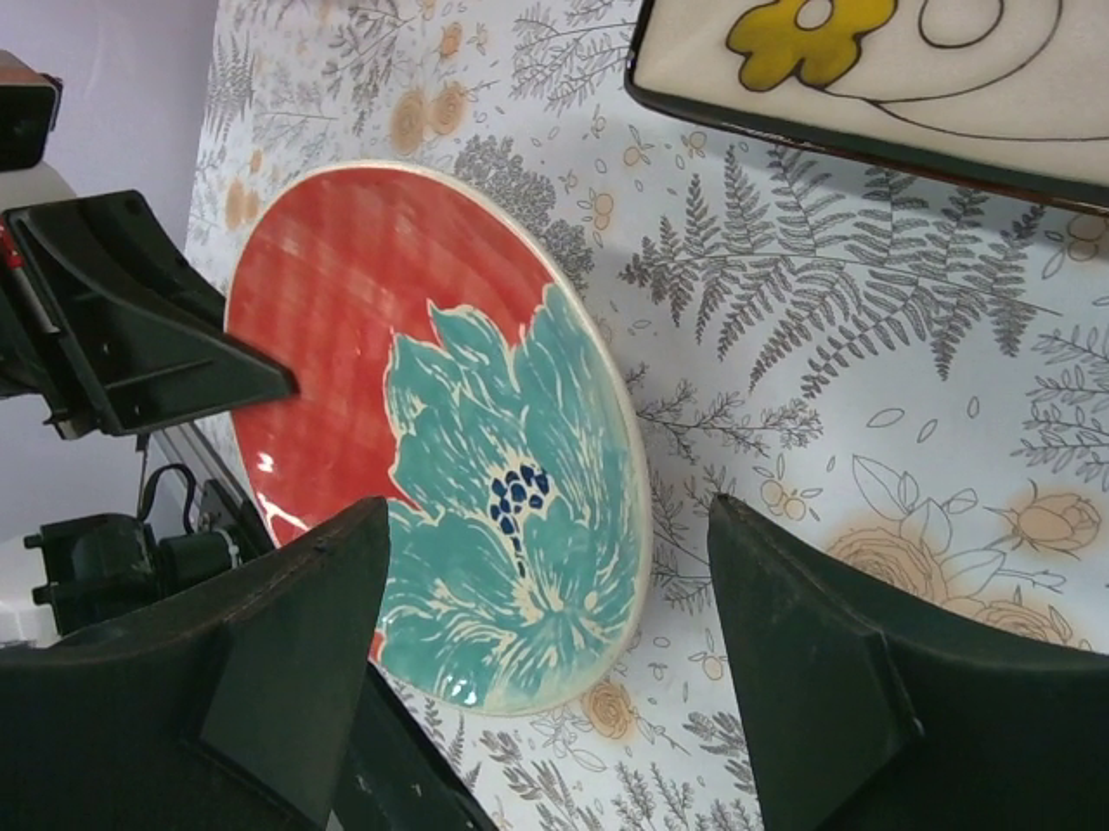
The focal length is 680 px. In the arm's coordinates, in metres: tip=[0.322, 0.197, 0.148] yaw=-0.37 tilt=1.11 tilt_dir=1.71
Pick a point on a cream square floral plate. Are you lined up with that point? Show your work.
Cream square floral plate: pixel (964, 90)
Where the gripper would land if it went straight down: (811, 484)
Gap right in the image ~ 0.061 m
Gap up in the image ~ 0.104 m
Image right, in the arm's axes = (cos(yaw), sin(yaw)) = (cos(-0.37), sin(-0.37)) = (0.932, -0.362)
Image up, in the arm's axes = (-sin(yaw), cos(yaw)) = (0.362, 0.932)
Move = gap right * image right + gap up * image up = 0.061 * (0.932, -0.362) + 0.104 * (0.362, 0.932) = (0.095, 0.075) m
Goal = tip + move = (0.322, 0.197) + (0.095, 0.075) = (0.417, 0.272) m
Length of the move = sqrt(0.095**2 + 0.075**2) = 0.121 m
Lined up (within 0.02 m)? 0.121 >= 0.02, so no
